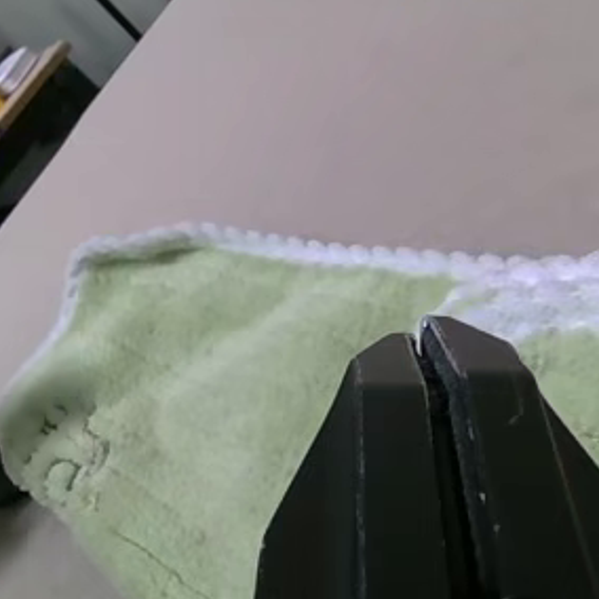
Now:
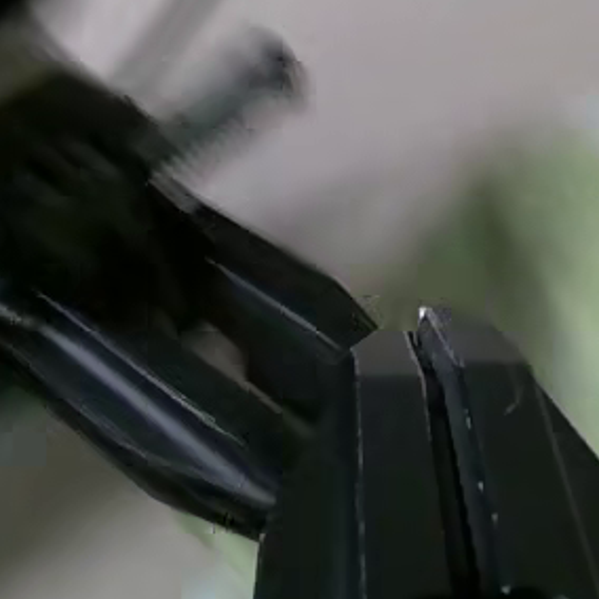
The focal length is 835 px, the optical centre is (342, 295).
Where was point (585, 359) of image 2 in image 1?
hidden
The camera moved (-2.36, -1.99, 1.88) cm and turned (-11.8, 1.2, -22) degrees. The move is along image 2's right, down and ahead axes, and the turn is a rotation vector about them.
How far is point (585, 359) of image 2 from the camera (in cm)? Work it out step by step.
Same point in image 1: hidden, so can't triangulate
Estimated depth ≈ 18.3 cm
